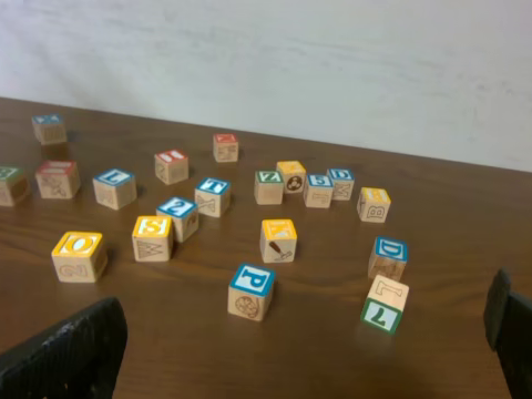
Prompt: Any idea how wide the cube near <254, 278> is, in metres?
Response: Roughly 0.033 metres.

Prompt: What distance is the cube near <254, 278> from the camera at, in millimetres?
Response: The cube near <254, 278> sits about 287 millimetres away.

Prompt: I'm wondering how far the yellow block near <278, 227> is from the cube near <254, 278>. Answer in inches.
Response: Roughly 2.7 inches in a straight line.

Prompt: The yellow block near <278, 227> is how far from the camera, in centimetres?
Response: About 34.4 centimetres from the camera.

